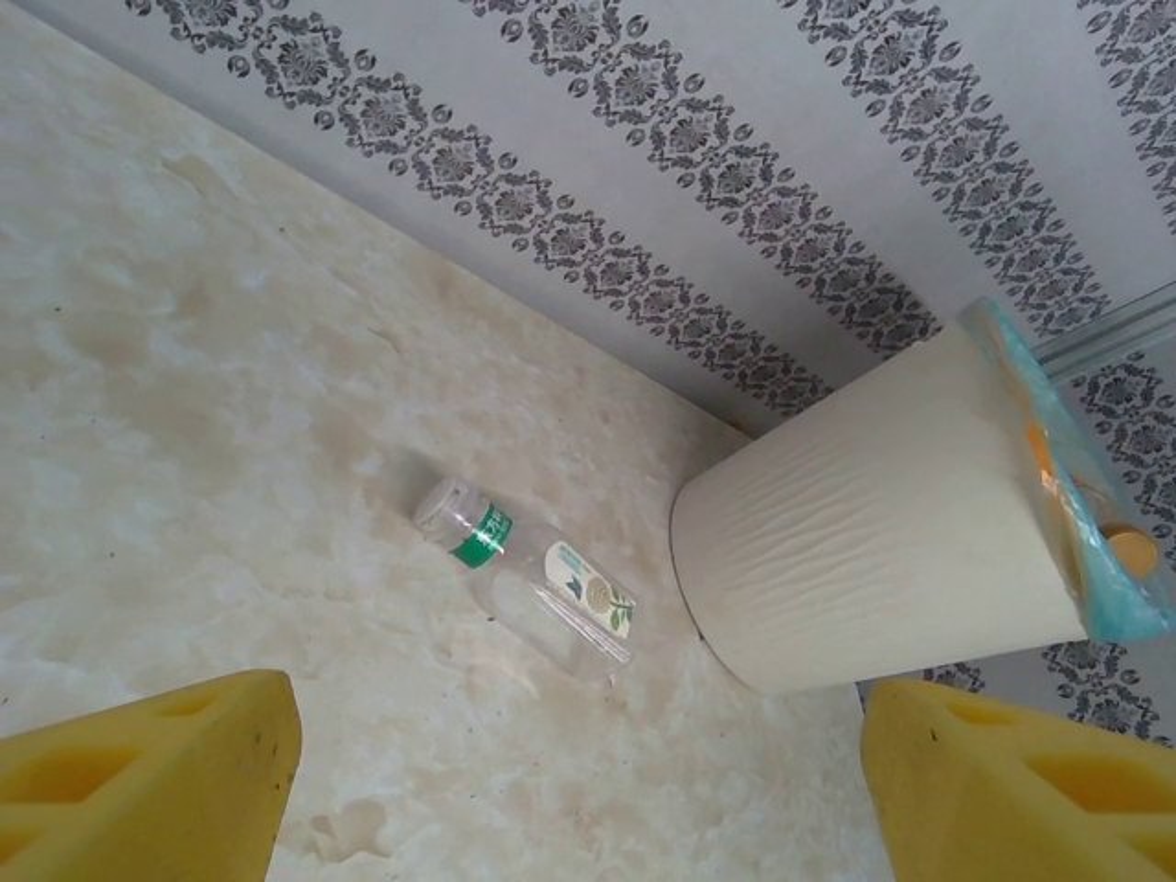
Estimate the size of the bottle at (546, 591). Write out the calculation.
True size ≈ 16.5 cm
Edge pixels: (430, 492), (627, 660)
Apparent size = √((627 − 430)² + (660 − 492)²) = 259 px
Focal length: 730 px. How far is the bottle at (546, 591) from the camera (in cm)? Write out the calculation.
Distance from the camera = focal length × true size ÷ apparent size = 730 × 16.5 ÷ 259 = 46.5 cm
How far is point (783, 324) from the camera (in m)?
0.735
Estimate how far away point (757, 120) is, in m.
0.534
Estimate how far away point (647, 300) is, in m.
0.686
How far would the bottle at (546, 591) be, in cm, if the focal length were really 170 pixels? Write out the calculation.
Distance from the camera = focal length × true size ÷ apparent size = 170 × 16.5 ÷ 259 = 10.8 cm
